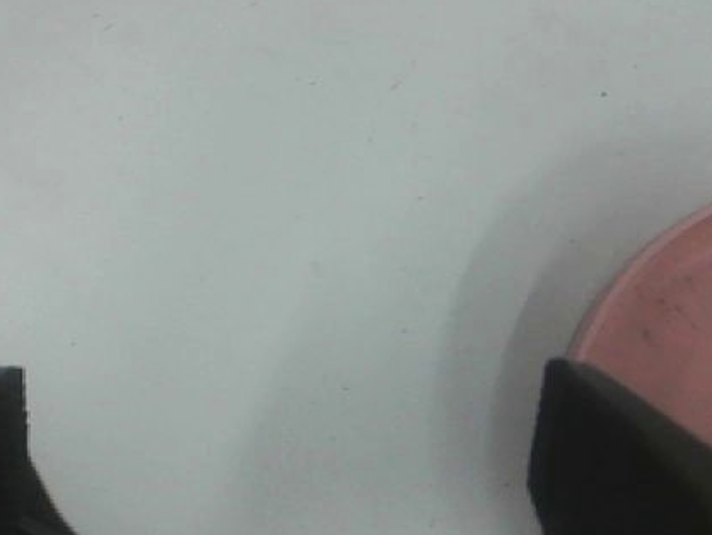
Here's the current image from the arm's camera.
Q1. Estimate the true distance between the point at column 653, row 58 and the point at column 610, row 371. In m, please.
A1. approx. 0.12m

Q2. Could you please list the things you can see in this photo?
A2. A round dish, gripper fingers, a pale surface

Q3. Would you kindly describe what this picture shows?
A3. A pale, speckled surface is seen from above, with part of a pink round dish at the right and dark gripper fingers at the lower corners.

Q4. How far apart, point to point, are the pink plate at column 709, row 323 and the point at column 89, row 308? In m, please.
A4. approx. 0.21m

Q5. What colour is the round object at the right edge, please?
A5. Pink

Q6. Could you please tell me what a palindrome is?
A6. A palindrome is a word or phrase that reads the same forwards and backwards, such as "level".

Q7. How much more distant than the point at column 584, row 518 is the point at column 518, row 505? In m, please.
A7. approx. 0.19m

